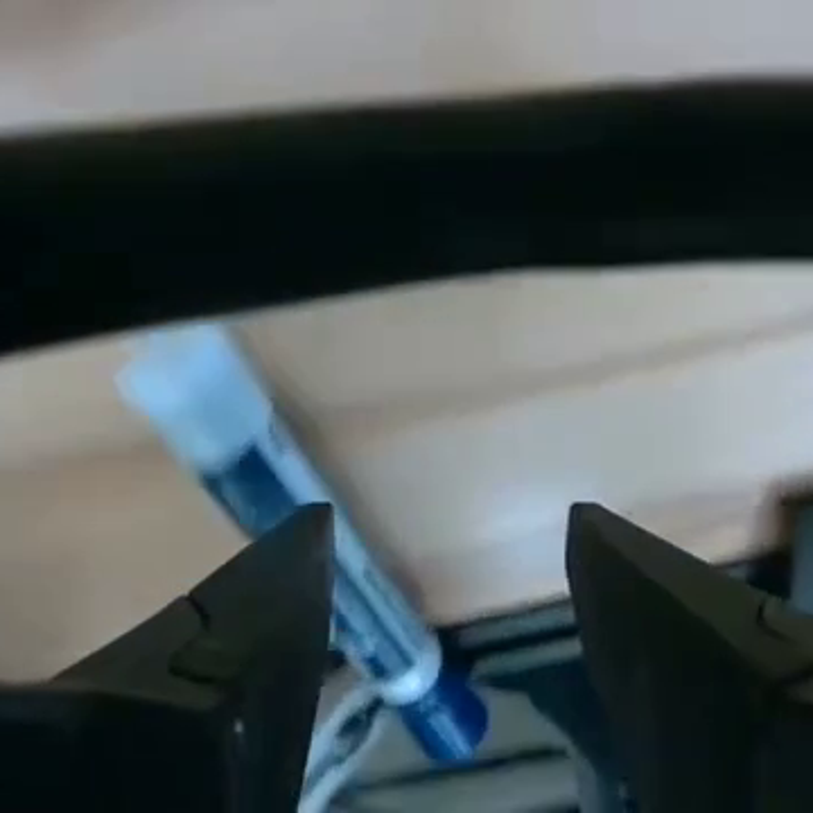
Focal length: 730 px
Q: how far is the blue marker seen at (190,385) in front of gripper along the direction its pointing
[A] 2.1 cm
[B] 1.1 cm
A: [A]
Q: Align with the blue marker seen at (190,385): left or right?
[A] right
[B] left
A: [B]
